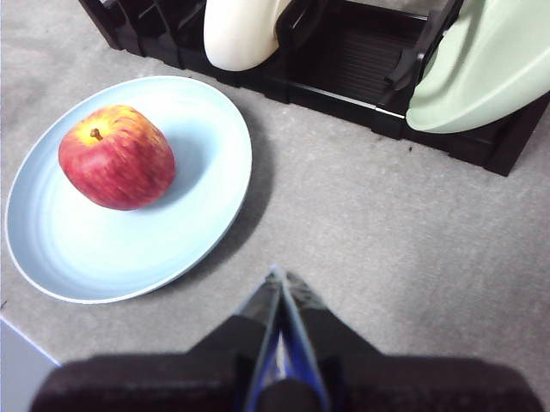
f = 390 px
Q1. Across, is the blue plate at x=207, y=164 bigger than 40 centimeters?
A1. no

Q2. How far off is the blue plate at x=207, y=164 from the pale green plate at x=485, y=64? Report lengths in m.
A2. I'd say 0.216 meters.

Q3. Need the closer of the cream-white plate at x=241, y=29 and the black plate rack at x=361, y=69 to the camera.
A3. The cream-white plate, I think.

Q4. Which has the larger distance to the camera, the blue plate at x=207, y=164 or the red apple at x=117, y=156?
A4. The blue plate is further away.

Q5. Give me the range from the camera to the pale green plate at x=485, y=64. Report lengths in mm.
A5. Roughly 266 millimeters.

